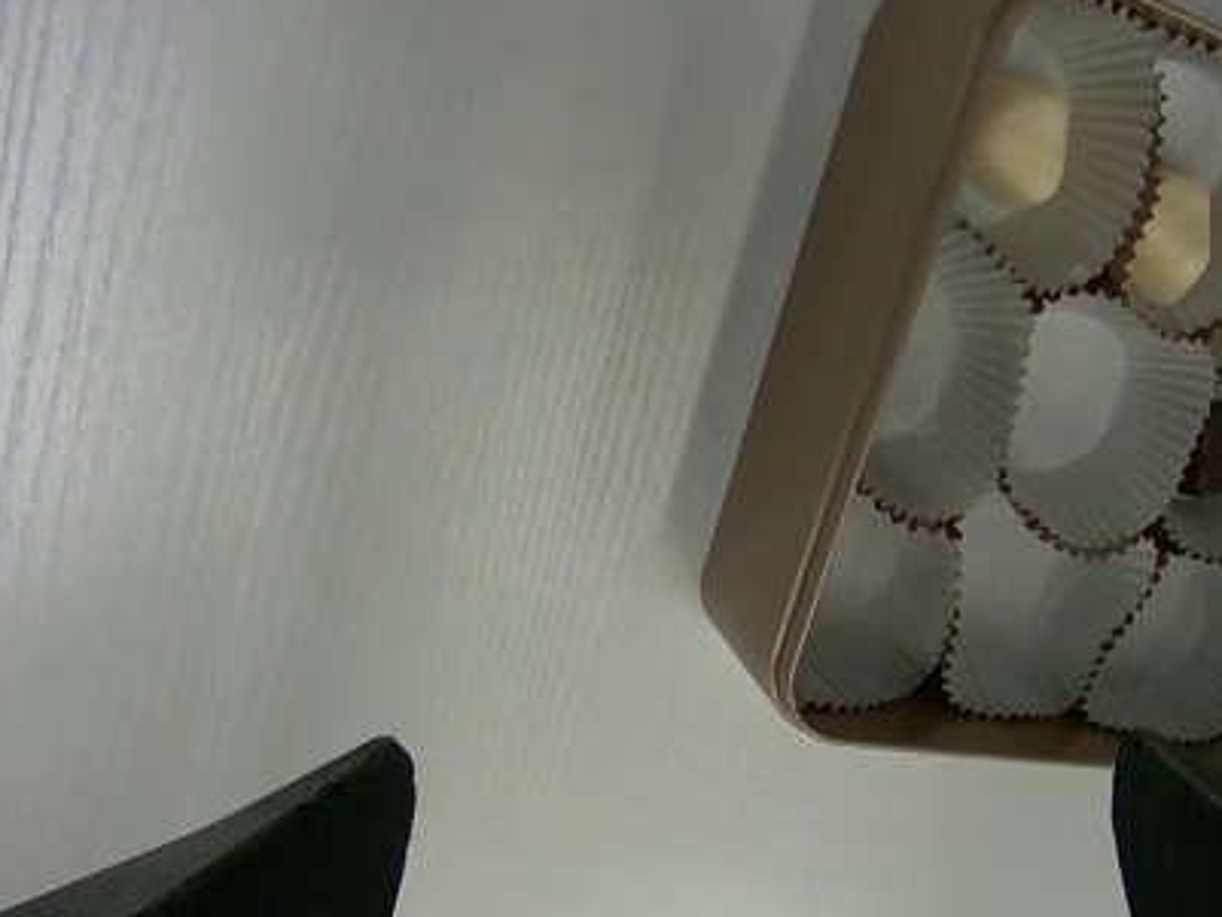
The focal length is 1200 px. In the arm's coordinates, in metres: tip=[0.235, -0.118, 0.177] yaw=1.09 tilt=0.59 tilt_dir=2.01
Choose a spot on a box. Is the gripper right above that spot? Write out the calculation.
Box: pixel (793, 388)
Where the gripper would land: (500, 422)
Error right in the picture ≈ 0.070 m
Error up in the picture ≈ 0.006 m
Picture right, in the arm's axes = (cos(yaw), sin(yaw)) = (cos(1.09), sin(1.09)) = (0.462, 0.887)
Picture up, in the arm's axes = (-sin(yaw), cos(yaw)) = (-0.887, 0.462)
Move = error right × picture right + error up × picture up = 0.070 × (0.462, 0.887) + 0.006 × (-0.887, 0.462) = (0.027, 0.065) m
New position = tip + move = (0.235, -0.118) + (0.027, 0.065) = (0.262, -0.053) m
Distance to move = √(0.027² + 0.065²) = 0.070 m
Lined up (within 0.02 m)? 0.070 ≥ 0.02, so no
